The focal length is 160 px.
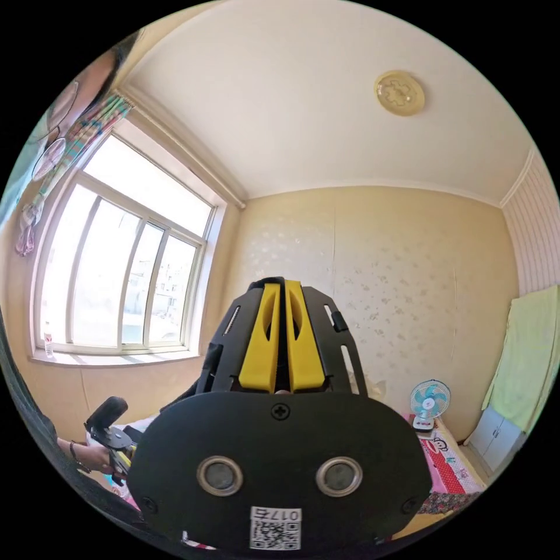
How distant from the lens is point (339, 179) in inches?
61.20

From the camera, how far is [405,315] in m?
1.09

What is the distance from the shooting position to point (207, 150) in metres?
1.40

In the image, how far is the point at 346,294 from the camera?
133.9cm

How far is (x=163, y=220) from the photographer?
1.36 meters

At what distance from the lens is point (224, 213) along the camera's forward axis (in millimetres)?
1960

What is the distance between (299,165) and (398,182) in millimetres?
1112

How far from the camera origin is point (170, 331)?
1.54 meters

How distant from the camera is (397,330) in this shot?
3.598ft

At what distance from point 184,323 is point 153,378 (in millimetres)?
745

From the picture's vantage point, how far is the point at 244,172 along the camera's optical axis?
68.21 inches

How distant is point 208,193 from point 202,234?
550mm

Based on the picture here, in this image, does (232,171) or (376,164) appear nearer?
(376,164)

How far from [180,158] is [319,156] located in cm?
148.4

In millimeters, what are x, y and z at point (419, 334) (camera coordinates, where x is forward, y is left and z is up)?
(1003, -1136, -392)

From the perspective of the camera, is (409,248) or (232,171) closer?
(409,248)

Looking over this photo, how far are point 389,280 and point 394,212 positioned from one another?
711 millimetres

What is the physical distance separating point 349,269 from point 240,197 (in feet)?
5.93

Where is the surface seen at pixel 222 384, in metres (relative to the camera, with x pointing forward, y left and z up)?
(0.058, 0.024, -0.040)

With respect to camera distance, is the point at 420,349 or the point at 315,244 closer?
the point at 420,349

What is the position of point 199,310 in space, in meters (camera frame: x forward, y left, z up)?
(1.710, 0.913, -0.276)
